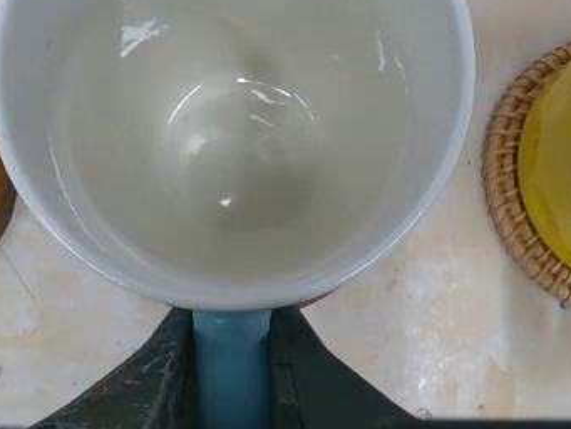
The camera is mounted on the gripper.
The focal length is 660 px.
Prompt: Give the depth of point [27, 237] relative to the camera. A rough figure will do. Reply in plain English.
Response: In this image, the depth of point [27, 237] is roughly 21 cm.

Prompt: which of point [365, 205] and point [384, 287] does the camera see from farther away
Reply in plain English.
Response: As for point [365, 205] and point [384, 287], the farther away is point [384, 287].

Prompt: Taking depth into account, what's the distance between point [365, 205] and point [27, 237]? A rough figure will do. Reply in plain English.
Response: The straight-line distance between point [365, 205] and point [27, 237] is 13 cm.

